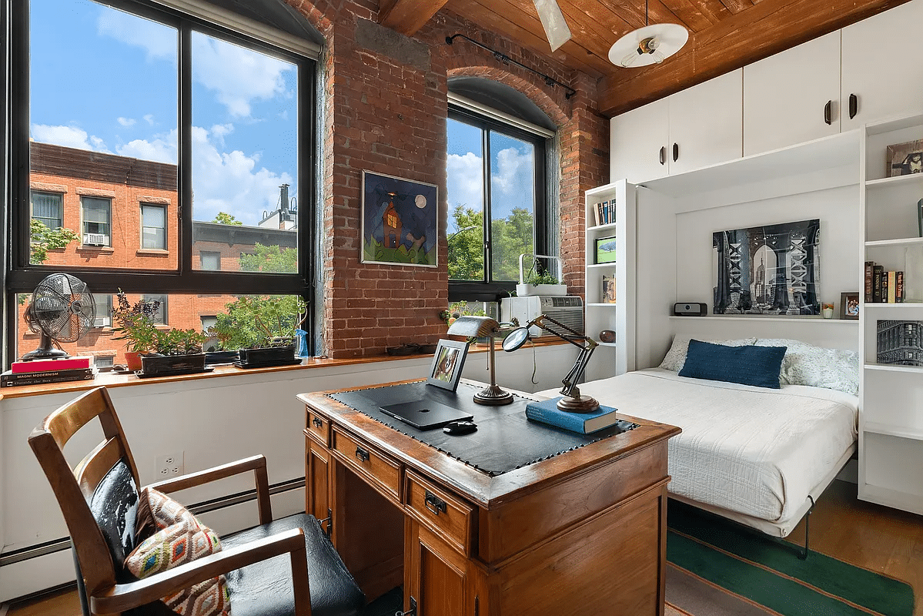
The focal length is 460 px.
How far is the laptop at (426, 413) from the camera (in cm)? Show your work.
Endpoints: (380, 407), (472, 418)
Real span ~ 31.8 cm
Span in the image = sqrt((472 - 380)**2 + (418 - 407)**2) = 93 px
Depth = focal length * real span / span in the image = 460 * 31.8 / 93 = 157.3 cm
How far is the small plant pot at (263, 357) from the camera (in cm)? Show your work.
Endpoints: (235, 364), (301, 359)
Real span ~ 36.3 cm
Span in the image = sqrt((301 - 235)**2 + (364 - 359)**2) = 66 px
Depth = focal length * real span / span in the image = 460 * 36.3 / 66 = 253.0 cm
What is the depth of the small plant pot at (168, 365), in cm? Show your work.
Endpoints: (141, 366), (205, 361)
Real span ~ 31.1 cm
Span in the image = sqrt((205 - 141)**2 + (366 - 361)**2) = 64 px
Depth = focal length * real span / span in the image = 460 * 31.1 / 64 = 223.5 cm
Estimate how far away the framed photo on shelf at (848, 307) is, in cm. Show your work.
Endpoints: (849, 291), (849, 319)
Real span ~ 18.7 cm
Span in the image = 319 - 291 = 28 px
Depth = focal length * real span / span in the image = 460 * 18.7 / 28 = 307.2 cm
